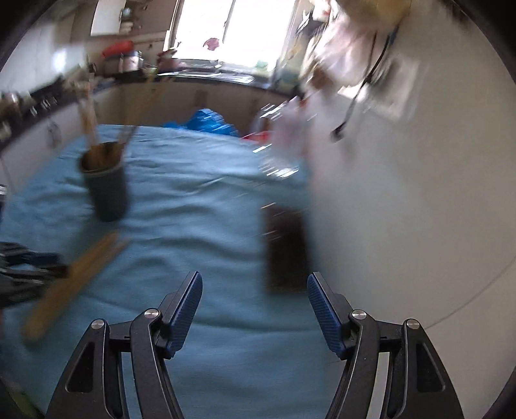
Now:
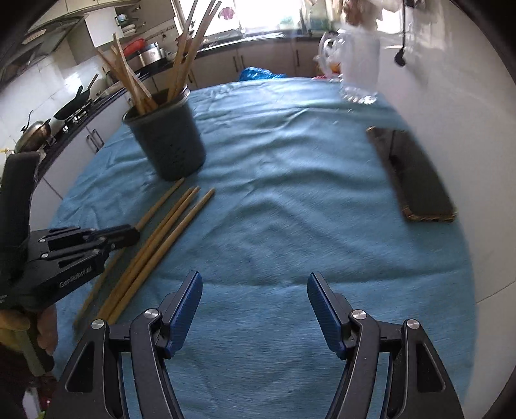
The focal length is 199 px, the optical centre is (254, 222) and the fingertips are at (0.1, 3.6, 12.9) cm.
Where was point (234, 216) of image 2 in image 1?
[139, 263]
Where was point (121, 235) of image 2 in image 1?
[59, 270]
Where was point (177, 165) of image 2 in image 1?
[108, 210]
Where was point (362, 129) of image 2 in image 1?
[262, 205]
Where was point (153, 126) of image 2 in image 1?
[95, 180]
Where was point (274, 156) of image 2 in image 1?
[179, 220]
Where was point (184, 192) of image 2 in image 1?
[109, 235]
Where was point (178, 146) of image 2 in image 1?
[111, 198]
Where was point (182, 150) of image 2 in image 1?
[113, 201]
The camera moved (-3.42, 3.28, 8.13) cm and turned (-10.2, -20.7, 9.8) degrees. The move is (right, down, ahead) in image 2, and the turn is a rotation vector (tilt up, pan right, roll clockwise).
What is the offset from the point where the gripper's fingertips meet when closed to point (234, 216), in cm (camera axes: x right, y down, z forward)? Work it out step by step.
Same point in image 1: (139, 263)
Lens distortion: too large to triangulate
Depth by eye ≈ 18.6 cm
Right of the camera = (x − centre x) × depth ÷ focal length = (234 − 254) × 18.6 ÷ 199 = -1.9 cm
Down from the camera = (y − centre y) × depth ÷ focal length = (216 − 222) × 18.6 ÷ 199 = -0.6 cm
Offset = (right, down, depth) − fingertips = (-1.9, -0.6, 18.6) − (0.1, 3.6, 12.9) = (-2.0, -4.2, 5.7) cm
Is that point where the fingertips would close? no
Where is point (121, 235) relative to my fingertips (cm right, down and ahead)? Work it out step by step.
Same point in image 1: (59, 270)
Lens distortion: too large to triangulate
Depth by eye ≈ 16.7 cm
Right of the camera ≈ -13.4 cm
Down from the camera ≈ 1.3 cm
Offset = (right, down, depth) − fingertips = (-13.4, 1.3, 16.7) − (0.1, 3.6, 12.9) = (-13.5, -2.3, 3.8) cm
Is that point where the fingertips would close? no
